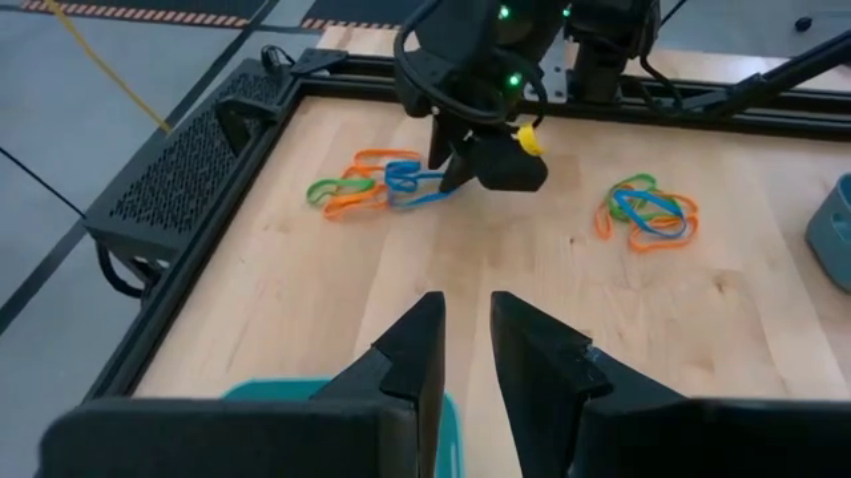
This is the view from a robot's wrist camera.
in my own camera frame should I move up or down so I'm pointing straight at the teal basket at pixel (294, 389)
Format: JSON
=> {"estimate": "down"}
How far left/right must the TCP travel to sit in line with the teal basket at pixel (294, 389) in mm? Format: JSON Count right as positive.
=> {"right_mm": -97}
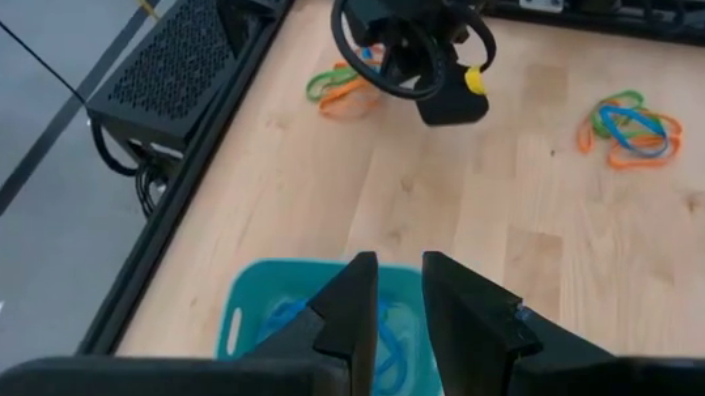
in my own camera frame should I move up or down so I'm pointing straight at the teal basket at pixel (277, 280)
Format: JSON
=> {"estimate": "down"}
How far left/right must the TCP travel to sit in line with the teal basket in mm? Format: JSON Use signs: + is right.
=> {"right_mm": -77}
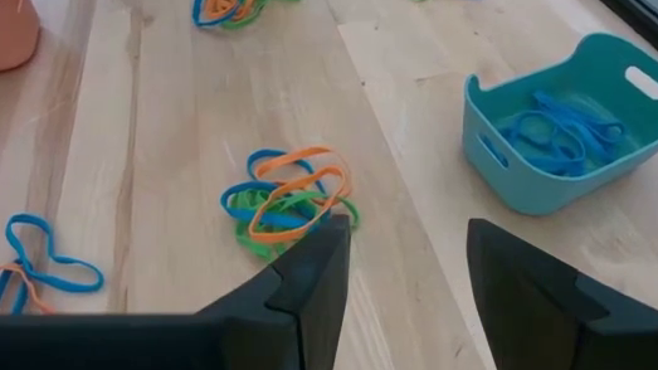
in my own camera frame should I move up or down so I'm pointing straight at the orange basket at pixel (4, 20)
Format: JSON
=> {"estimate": "up"}
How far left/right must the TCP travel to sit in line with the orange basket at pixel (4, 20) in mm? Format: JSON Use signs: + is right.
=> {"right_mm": -313}
